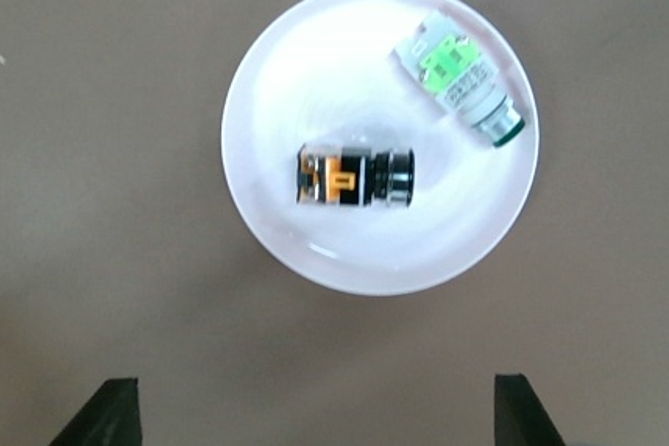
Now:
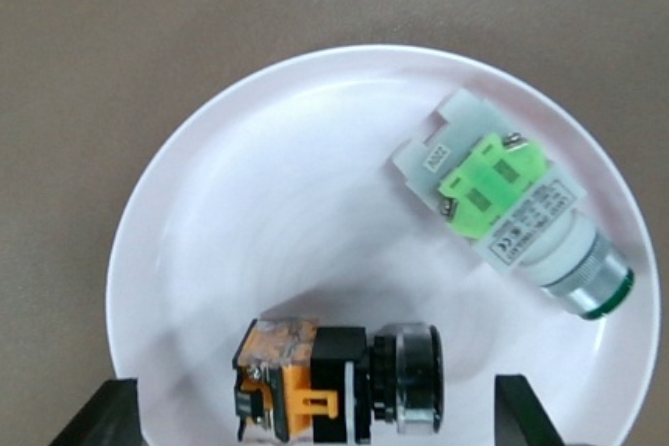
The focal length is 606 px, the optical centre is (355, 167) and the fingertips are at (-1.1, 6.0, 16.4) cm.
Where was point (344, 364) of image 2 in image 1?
[360, 158]
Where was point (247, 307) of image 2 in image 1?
[300, 138]
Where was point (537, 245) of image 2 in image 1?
[470, 99]
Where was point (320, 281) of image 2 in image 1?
[345, 123]
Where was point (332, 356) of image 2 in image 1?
[354, 154]
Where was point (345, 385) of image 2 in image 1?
[360, 170]
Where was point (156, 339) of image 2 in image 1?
[246, 152]
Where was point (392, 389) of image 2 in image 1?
[385, 178]
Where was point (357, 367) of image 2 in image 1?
[367, 161]
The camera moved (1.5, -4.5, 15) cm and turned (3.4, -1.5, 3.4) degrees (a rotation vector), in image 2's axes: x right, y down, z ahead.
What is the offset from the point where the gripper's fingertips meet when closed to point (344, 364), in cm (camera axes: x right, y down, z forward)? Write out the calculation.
Match in image 1: (360, 158)
Lens distortion: small
Corrected for the turn = (360, 158) rotated by (-3.4, 1.5, -3.4) degrees = (376, 193)
Disparity in y = 193 - 364 = -171 px
Pixels from centre = 193 - 167 = 26 px
Depth = (focal length * move down - pixels from centre * move ahead) / disparity = (606 * (-4.5) - 26 * 15) / (-171) = (-2727 - 390) / (-171) = -3117 / (-171) = 18.2 cm
Right of the camera = (x - centre x) * depth / focal length = (344 - 355) * 18.2 / 606 = -0.3 cm
Down from the camera = (y - centre y) * depth / focal length = (364 - 167) * 18.2 / 606 = 5.9 cm
Offset = (right, down, depth) - fingertips = (-0.3, 5.9, 18.2) - (-1.1, 6.0, 16.4) = (0.8, -0.1, 1.8) cm
If I closed now, would that point be between the fingertips? no
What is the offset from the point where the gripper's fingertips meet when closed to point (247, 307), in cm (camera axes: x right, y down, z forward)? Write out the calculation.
Match in image 1: (300, 138)
Lens distortion: small
Corrected for the turn = (300, 138) rotated by (-3.4, 1.5, -3.4) degrees = (315, 177)
Disparity in y = 177 - 307 = -130 px
Pixels from centre = 177 - 167 = 10 px
Depth = (focal length * move down - pixels from centre * move ahead) / disparity = (606 * (-4.5) - 10 * 15) / (-130) = (-2727 - 150) / (-130) = -2877 / (-130) = 22.1 cm
Right of the camera = (x - centre x) * depth / focal length = (247 - 355) * 22.1 / 606 = -3.9 cm
Down from the camera = (y - centre y) * depth / focal length = (307 - 167) * 22.1 / 606 = 5.1 cm
Offset = (right, down, depth) - fingertips = (-3.9, 5.1, 22.1) - (-1.1, 6.0, 16.4) = (-2.8, -0.9, 5.7) cm
If I closed now, would that point be between the fingertips? no
